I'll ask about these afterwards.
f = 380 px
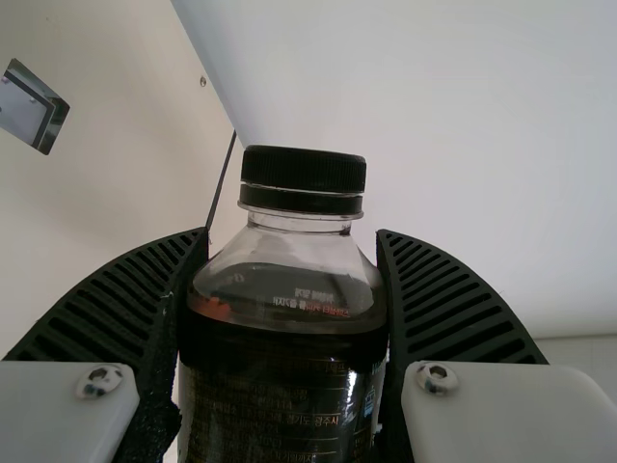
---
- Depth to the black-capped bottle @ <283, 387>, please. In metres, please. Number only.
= 0.088
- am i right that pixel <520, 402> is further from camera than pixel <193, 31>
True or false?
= false
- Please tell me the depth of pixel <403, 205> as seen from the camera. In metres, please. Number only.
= 0.777
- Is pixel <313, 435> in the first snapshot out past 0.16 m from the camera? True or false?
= false
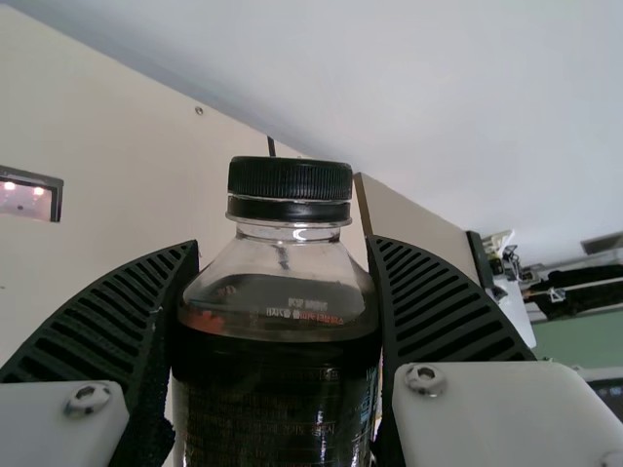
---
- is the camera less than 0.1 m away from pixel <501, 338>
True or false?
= true
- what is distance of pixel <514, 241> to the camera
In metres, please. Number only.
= 1.388
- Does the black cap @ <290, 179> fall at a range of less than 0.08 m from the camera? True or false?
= false
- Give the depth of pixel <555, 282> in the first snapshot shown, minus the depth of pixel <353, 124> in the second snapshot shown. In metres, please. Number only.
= 0.222
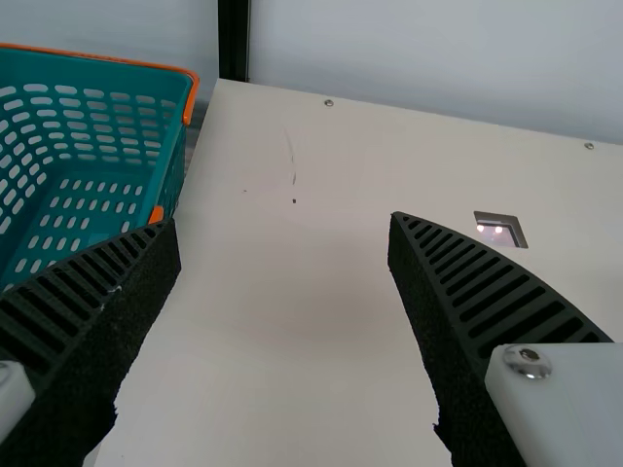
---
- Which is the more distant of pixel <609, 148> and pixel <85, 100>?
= pixel <609, 148>
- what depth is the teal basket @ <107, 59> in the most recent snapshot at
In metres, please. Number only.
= 0.487
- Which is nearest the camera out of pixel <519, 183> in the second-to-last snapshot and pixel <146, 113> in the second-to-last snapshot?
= pixel <146, 113> in the second-to-last snapshot
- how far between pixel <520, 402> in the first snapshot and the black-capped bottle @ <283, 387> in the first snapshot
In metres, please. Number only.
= 0.049
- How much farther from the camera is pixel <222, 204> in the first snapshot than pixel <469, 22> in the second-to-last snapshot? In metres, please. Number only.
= 0.181
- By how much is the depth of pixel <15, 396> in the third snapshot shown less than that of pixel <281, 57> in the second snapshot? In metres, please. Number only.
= 0.474
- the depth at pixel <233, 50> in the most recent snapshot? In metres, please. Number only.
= 0.546
